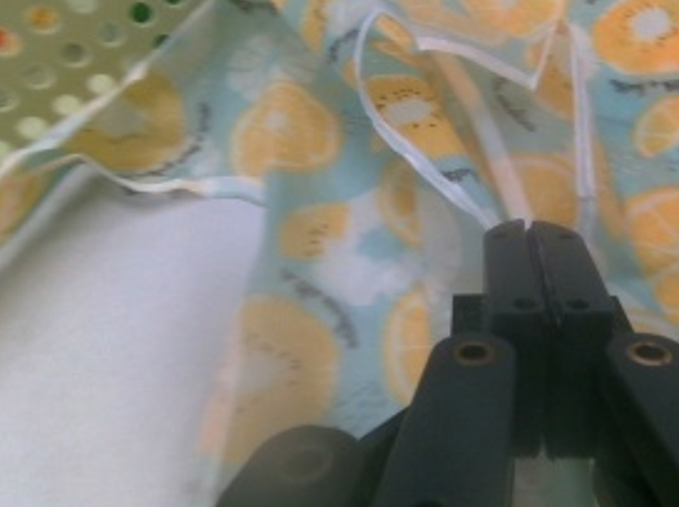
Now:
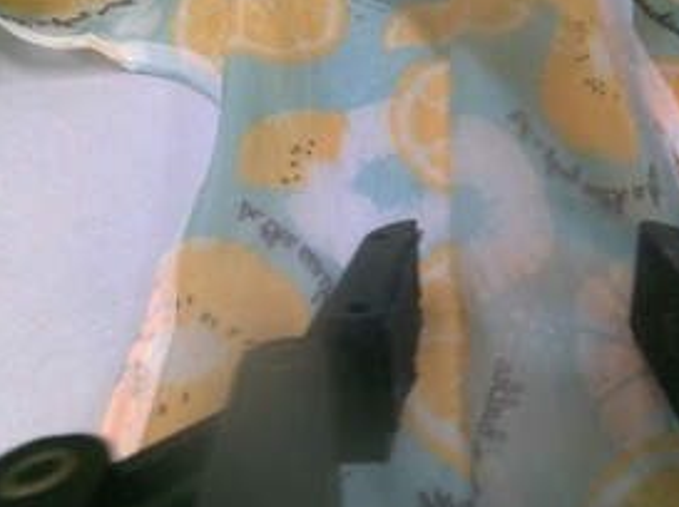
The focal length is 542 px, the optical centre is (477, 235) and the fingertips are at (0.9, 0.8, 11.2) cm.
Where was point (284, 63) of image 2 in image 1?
[304, 172]
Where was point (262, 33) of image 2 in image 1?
[287, 153]
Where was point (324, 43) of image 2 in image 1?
[329, 155]
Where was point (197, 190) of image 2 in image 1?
[252, 263]
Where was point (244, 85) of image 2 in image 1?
[280, 191]
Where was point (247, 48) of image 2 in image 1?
[279, 165]
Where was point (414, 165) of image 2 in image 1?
[396, 231]
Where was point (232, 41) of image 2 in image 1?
[268, 161]
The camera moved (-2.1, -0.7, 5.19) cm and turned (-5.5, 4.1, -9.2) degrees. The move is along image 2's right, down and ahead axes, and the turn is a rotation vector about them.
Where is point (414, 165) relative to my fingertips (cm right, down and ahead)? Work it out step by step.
Match in image 1: (396, 231)
Lens distortion: small
With the camera's turn undone = (396, 231) rotated by (5.5, -4.1, 9.2) degrees = (361, 162)
Shift in x = 361 − 414 = -53 px
Pixels from centre = 361 − 477 = -116 px
Depth = (focal length × move right − pixels from centre × move ahead) / shift = (542 × (-2.1) − (-116) × 5.19) / (-53) = (-1138.2 − (-602.04)) / (-53) = -536.16 / (-53) = 10.1 cm
Right of the camera = (x − centre x) × depth / focal length = (414 − 477) × 10.1 / 542 = -1.2 cm
Down from the camera = (y − centre y) × depth / focal length = (165 − 235) × 10.1 / 542 = -1.3 cm
Offset = (right, down, depth) − fingertips = (-1.2, -1.3, 10.1) − (0.9, 0.8, 11.2) = (-2.1, -2.1, -1.1) cm
Between the fingers? no
